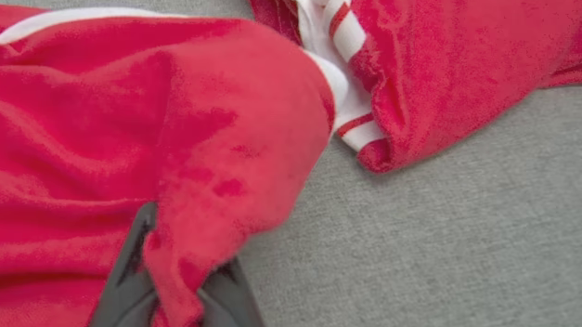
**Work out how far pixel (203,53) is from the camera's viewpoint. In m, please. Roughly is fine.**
0.10 m

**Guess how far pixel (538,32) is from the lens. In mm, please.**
181 mm

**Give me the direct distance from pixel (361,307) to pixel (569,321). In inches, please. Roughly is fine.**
2 in

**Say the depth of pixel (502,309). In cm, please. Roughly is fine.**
15 cm

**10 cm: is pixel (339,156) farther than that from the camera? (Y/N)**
Y

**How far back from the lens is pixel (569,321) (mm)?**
152 mm

